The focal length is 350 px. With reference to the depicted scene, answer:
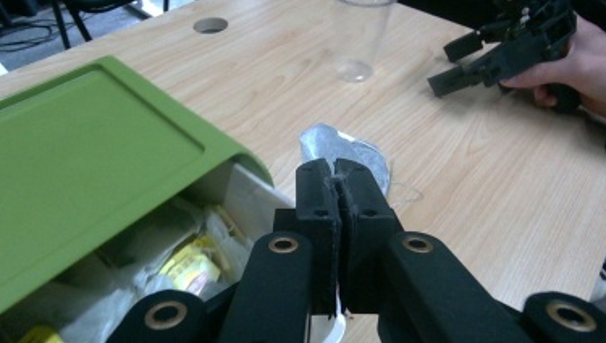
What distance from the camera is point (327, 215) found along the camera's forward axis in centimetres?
8.0

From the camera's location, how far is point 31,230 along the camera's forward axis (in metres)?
0.130

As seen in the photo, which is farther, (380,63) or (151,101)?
(380,63)

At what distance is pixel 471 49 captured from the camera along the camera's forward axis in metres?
0.424

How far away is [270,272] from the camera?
0.064 meters

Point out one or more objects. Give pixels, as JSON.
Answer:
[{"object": "clear cup", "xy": [364, 28]}, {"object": "silvery tea-bag packet", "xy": [343, 149]}]

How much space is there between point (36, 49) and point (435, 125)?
6.018 feet

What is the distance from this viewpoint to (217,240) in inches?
7.49

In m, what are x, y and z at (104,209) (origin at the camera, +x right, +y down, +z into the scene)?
(-0.079, 0.015, 0.137)

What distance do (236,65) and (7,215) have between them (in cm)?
33.6

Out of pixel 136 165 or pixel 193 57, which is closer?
pixel 136 165

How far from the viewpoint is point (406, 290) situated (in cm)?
6.4

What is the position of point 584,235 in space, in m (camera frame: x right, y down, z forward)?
(0.225, 0.051, 0.282)

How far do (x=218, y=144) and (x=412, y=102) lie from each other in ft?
0.948

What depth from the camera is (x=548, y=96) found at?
369 millimetres

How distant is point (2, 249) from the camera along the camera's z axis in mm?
124

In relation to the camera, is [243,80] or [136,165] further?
[243,80]

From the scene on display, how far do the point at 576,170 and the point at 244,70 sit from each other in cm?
36.1
